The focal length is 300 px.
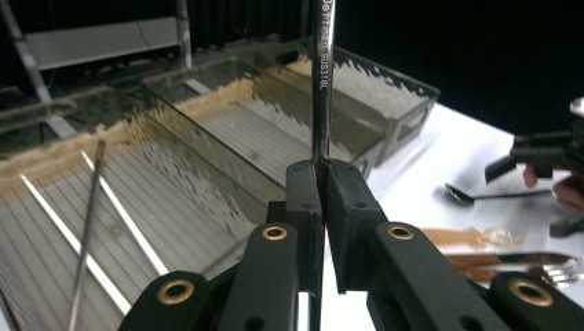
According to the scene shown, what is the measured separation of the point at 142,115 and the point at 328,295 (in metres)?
0.261

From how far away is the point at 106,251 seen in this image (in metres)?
0.265

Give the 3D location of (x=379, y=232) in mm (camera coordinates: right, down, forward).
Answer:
(21, 16, 71)

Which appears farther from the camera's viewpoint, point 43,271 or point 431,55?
point 431,55

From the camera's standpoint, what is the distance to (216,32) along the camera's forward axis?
222.4cm

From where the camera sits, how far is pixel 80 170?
1.088 feet

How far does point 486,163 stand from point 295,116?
0.985 ft

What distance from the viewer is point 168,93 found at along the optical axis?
1.273ft

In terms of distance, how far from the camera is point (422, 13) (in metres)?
1.073

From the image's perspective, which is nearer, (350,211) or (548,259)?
(350,211)

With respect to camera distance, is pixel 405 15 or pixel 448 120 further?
pixel 405 15

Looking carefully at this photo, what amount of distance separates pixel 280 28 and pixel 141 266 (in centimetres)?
270.6

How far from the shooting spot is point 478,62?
100.7cm

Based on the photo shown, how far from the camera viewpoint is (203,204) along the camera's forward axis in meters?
0.308

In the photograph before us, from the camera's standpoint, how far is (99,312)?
0.227m

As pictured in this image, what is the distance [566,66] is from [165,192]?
112.6 cm

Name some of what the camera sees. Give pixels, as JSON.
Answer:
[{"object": "rod", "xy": [320, 83]}]

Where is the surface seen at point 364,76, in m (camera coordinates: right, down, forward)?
(0.129, -0.159, 0.532)
